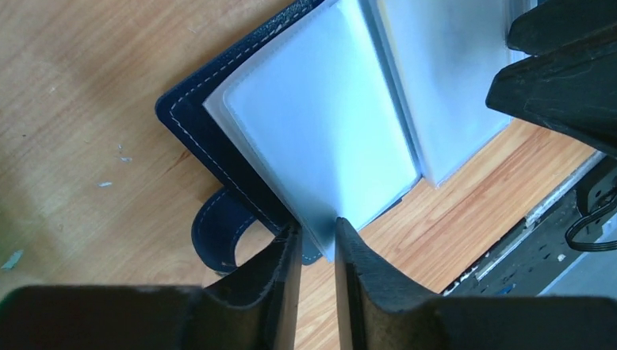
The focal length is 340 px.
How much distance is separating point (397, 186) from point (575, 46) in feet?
0.27

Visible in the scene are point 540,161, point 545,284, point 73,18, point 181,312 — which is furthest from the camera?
point 545,284

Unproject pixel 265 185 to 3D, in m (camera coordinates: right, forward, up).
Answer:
(-0.016, 0.129, -0.004)

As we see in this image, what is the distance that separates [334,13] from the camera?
0.11 metres

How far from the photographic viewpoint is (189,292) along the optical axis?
0.108ft

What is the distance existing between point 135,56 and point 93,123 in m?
0.02

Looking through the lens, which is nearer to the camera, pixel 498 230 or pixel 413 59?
pixel 413 59

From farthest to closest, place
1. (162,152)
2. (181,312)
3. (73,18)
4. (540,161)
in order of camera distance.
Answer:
(540,161) > (162,152) > (73,18) > (181,312)

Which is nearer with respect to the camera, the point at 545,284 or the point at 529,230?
the point at 529,230

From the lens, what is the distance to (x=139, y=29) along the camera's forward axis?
99 millimetres

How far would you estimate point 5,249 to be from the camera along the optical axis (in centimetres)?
11.1

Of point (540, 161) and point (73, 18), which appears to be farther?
point (540, 161)

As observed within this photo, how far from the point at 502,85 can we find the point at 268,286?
0.10 metres

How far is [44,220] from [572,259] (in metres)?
0.38

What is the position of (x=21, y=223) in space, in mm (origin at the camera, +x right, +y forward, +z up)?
(-90, 110, -15)

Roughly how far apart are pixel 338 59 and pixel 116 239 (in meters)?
0.10

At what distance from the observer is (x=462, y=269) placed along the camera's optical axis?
0.785 ft

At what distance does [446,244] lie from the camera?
21.5 cm

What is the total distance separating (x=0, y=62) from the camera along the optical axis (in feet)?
0.30

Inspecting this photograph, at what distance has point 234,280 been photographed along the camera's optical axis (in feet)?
0.26

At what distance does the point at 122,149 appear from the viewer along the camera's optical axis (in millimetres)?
112

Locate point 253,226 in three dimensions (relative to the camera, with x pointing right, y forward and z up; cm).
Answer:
(-2.3, 14.6, -2.2)

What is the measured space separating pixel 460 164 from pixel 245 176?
0.10 meters
